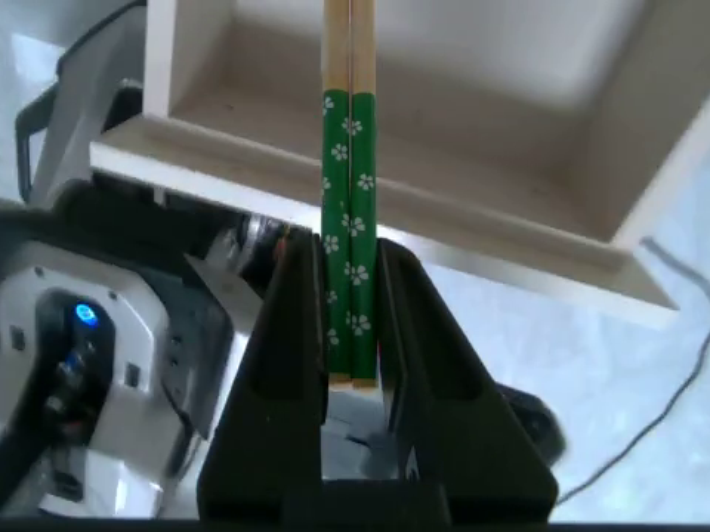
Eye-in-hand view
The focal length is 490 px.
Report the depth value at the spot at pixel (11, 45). About 77 cm from the camera.
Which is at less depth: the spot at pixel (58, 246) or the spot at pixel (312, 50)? Pretty sure it's the spot at pixel (58, 246).
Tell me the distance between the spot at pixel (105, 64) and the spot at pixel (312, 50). Looks like 30 cm.
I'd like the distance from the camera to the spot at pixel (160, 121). Close to 31 cm.
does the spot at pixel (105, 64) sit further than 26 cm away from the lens Yes
